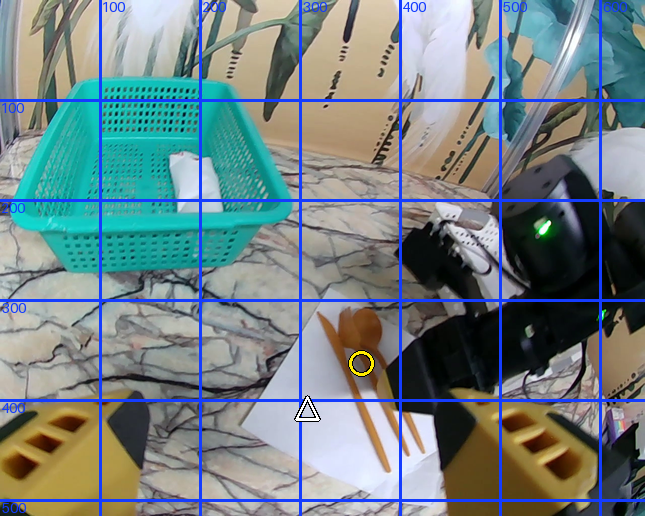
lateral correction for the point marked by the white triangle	right
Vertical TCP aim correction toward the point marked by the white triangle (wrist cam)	down
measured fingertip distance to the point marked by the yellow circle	26.0 cm
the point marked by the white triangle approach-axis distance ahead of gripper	12.0 cm
